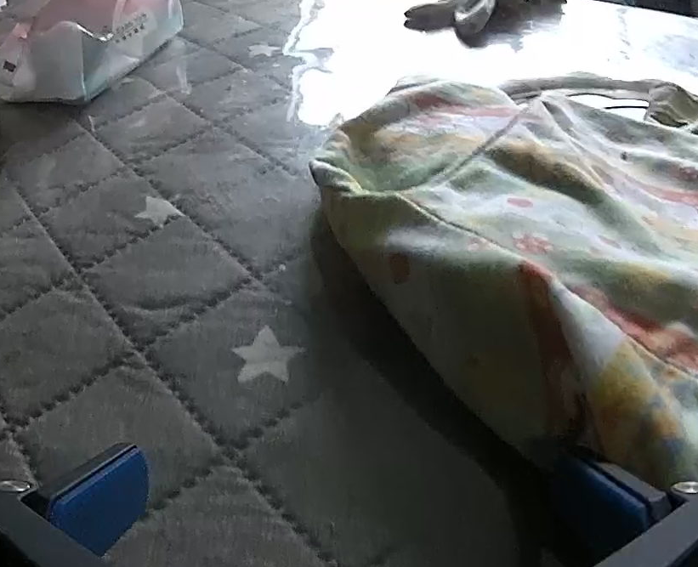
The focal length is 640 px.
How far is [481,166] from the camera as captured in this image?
0.788 feet

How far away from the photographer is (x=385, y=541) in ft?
0.536

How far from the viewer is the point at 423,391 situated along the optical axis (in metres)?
0.201

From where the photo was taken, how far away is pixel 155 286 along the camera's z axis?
237 millimetres

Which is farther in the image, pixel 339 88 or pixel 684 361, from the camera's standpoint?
pixel 339 88

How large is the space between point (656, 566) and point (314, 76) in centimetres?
35.3

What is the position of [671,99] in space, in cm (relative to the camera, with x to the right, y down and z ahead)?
(20.8, -12.1, 36.0)

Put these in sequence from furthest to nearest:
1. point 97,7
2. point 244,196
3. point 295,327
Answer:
point 97,7, point 244,196, point 295,327

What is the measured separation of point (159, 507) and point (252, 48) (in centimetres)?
33.3

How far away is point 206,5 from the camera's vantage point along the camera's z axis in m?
0.490

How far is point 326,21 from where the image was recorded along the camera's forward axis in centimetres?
45.3

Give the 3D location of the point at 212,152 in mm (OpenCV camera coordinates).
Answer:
(-69, -66, 309)

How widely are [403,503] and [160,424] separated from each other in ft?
0.261

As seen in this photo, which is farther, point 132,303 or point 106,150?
point 106,150

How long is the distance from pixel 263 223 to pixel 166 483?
0.409 feet

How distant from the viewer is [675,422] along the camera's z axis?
131mm

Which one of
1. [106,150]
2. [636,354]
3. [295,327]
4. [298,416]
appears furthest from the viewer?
[106,150]

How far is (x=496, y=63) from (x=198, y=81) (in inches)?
7.72

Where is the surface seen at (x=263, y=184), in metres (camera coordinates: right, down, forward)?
(-0.039, -0.045, 0.287)

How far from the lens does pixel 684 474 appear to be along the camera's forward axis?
12.0 centimetres

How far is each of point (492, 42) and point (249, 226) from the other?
270mm

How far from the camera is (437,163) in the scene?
26.0cm

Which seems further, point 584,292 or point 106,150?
point 106,150
